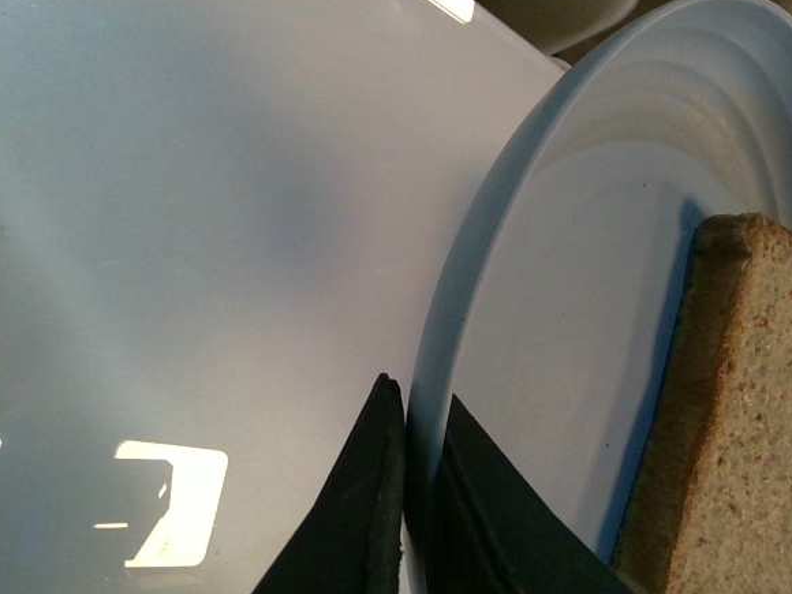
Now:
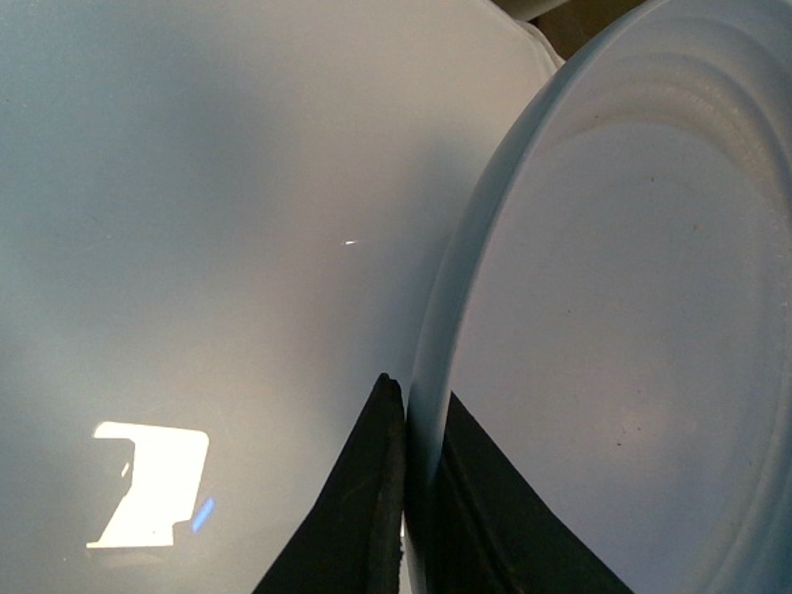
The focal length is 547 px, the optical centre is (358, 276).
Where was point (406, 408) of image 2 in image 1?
on the gripper
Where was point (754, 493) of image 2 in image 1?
out of view
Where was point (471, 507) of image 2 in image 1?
on the gripper
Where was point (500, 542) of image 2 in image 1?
on the gripper
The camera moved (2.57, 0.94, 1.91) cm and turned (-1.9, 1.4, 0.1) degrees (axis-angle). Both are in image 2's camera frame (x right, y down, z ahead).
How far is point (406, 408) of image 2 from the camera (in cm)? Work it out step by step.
In image 1: it moves with the camera, so can't triangulate
Estimated depth ≈ 8.7 cm
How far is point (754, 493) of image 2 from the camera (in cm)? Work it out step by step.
In image 1: out of view, so can't triangulate
Estimated depth ≈ 18.1 cm
